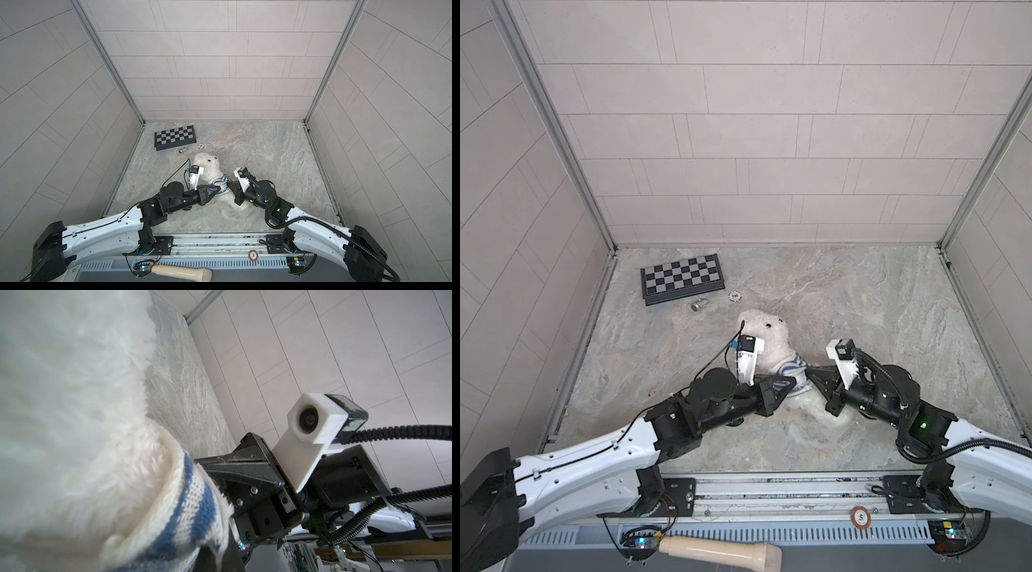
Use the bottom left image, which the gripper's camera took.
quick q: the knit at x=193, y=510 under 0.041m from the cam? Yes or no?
no
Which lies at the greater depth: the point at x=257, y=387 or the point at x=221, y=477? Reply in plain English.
Between the point at x=257, y=387 and the point at x=221, y=477, the more distant from the lens is the point at x=257, y=387.
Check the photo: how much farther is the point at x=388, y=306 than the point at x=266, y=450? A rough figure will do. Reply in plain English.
Along the optical axis, the point at x=388, y=306 is offset behind the point at x=266, y=450 by 0.29m.
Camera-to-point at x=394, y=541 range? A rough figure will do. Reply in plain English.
The camera is separated from the point at x=394, y=541 by 0.30m.
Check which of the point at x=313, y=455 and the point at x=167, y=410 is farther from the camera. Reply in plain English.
Comparing the point at x=313, y=455 with the point at x=167, y=410, the object at greater depth is the point at x=167, y=410.
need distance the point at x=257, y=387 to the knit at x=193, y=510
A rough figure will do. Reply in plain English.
The straight-line distance between the point at x=257, y=387 and the knit at x=193, y=510 is 0.67m.
